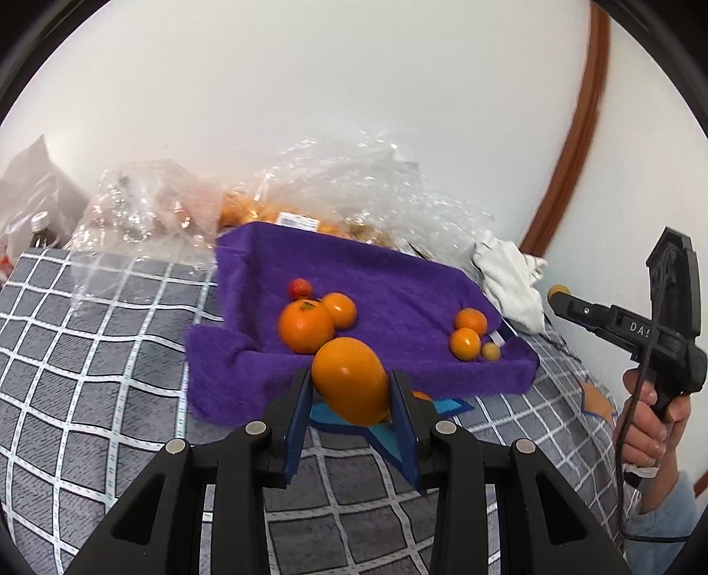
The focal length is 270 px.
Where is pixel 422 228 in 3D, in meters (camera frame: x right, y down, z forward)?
(0.128, -0.139, 0.454)

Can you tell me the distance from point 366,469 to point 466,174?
56.5 cm

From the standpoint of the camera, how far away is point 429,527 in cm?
12.2

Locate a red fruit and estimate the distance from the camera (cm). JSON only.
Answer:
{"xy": [300, 289], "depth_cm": 24.6}

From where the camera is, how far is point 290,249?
30.5 centimetres

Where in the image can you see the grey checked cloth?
(89,354)

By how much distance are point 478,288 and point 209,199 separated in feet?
1.307

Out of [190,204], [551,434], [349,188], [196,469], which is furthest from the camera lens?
[349,188]

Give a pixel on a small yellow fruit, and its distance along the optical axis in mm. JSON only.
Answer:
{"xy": [490, 352], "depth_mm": 279}

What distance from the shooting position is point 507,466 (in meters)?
0.061

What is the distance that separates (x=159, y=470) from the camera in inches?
2.02

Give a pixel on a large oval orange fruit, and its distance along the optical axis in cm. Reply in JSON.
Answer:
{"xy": [350, 381], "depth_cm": 10.6}

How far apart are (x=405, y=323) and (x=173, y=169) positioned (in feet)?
1.130

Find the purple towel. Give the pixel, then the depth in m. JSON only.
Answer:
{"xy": [390, 274], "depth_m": 0.367}

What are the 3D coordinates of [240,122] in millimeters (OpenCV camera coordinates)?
(-169, -286, 326)

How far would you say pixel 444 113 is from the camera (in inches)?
15.67

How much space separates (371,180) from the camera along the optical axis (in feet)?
1.378

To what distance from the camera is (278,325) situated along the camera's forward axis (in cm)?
20.0

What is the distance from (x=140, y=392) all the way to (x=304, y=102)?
1.420 ft

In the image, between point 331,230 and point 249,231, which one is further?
point 331,230

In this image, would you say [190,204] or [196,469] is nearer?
[196,469]

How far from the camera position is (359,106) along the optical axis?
0.361 meters
